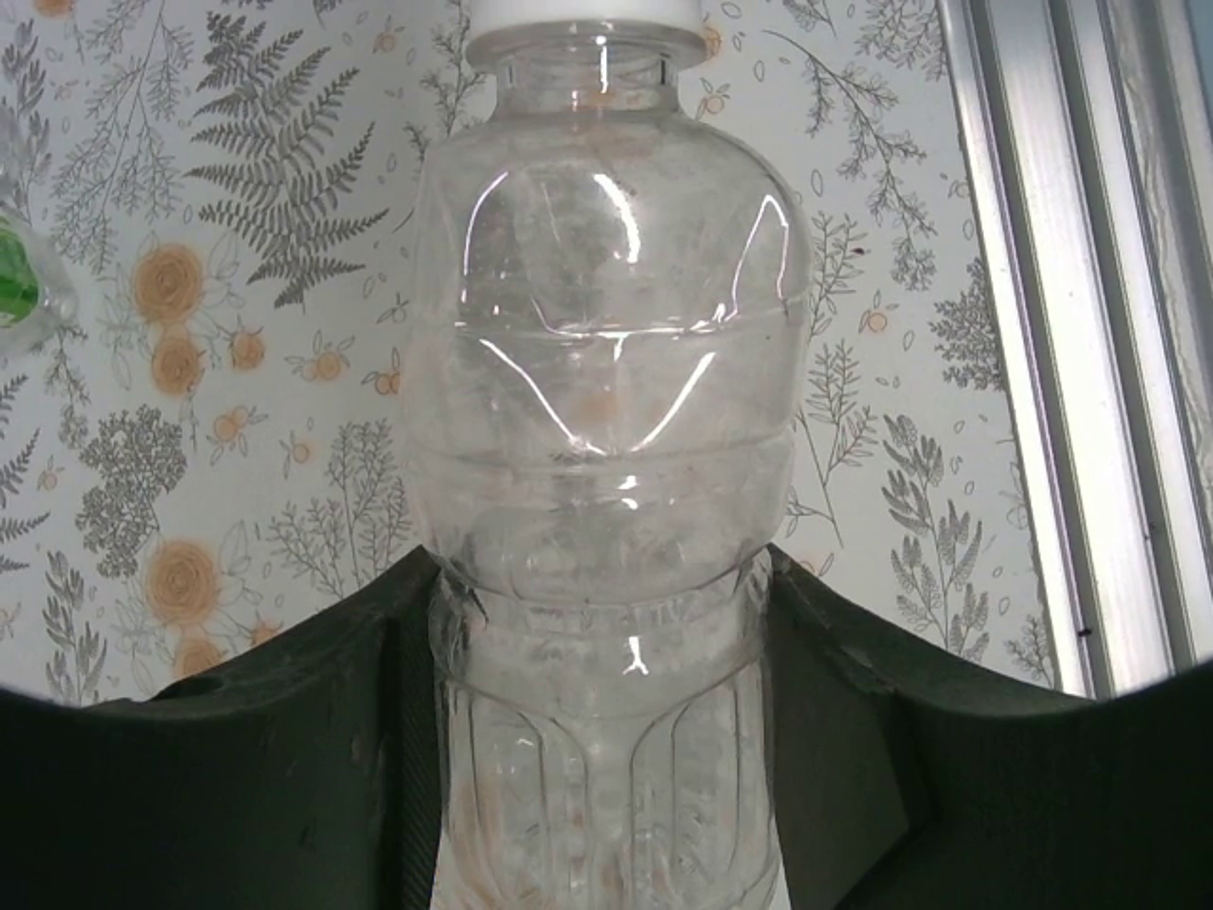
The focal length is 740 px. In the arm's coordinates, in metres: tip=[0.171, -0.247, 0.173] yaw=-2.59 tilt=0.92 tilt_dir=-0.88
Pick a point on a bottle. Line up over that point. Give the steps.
Bottle: at (603, 349)
Going straight down, the gripper lands at: (605, 550)
Gap right in the picture ≈ 0.013 m
Gap up in the picture ≈ 0.028 m
Picture right, in the arm's axes = (cos(yaw), sin(yaw)) = (cos(-2.59), sin(-2.59)) = (-0.852, -0.524)
Picture up, in the arm's axes = (-sin(yaw), cos(yaw)) = (0.524, -0.852)
Move = gap right × picture right + gap up × picture up = 0.013 × (-0.852, -0.524) + 0.028 × (0.524, -0.852) = (0.004, -0.031) m
Goal = tip + move = (0.171, -0.247) + (0.004, -0.031) = (0.175, -0.278) m
Distance to move = √(0.004² + (-0.031)²) = 0.031 m
Already lined up (within 0.02 m)? 0.031 ≥ 0.02, so no
